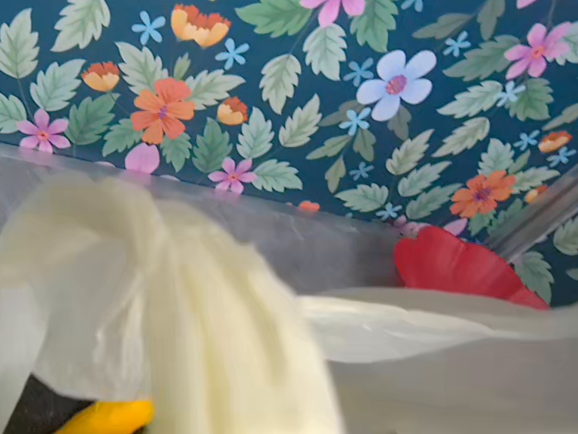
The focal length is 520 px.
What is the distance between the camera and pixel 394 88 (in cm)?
65.5

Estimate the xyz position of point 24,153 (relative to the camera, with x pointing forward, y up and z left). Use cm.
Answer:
(52.0, 6.7, 29.2)

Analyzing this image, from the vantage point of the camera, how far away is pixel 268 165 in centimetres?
67.7

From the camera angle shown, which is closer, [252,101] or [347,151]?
[252,101]

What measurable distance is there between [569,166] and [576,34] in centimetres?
22.2

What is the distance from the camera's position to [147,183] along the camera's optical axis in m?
0.605

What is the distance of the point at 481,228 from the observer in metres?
0.911

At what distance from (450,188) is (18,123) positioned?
23.36 inches

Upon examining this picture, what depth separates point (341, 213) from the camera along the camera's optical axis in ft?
2.586

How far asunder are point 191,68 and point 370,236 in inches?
13.63

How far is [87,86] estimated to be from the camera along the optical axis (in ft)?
1.697

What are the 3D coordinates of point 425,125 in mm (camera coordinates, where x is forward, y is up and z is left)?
(711, 107, -156)

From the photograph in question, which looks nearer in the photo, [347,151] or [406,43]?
[406,43]

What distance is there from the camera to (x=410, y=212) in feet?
2.729

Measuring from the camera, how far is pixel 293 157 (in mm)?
682

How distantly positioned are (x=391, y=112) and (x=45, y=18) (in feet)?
1.370

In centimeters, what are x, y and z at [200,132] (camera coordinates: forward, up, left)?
(60.9, 9.4, 10.9)

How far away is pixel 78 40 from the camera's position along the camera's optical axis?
48.0 centimetres

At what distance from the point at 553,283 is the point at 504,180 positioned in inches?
6.50

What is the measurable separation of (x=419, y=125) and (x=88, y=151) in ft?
1.354
